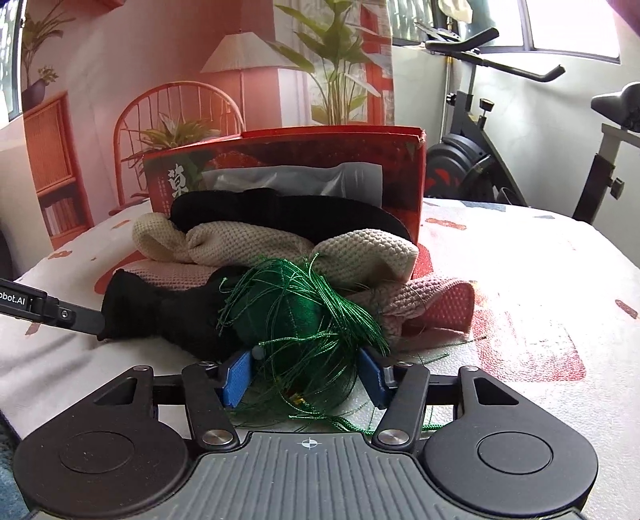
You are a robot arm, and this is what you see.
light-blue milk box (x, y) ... light-blue milk box not visible
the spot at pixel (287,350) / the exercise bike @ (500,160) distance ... 1015 mm
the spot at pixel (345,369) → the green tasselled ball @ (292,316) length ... 36 mm
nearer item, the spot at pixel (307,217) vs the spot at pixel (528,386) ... the spot at pixel (528,386)
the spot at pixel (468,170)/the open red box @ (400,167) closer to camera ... the open red box @ (400,167)
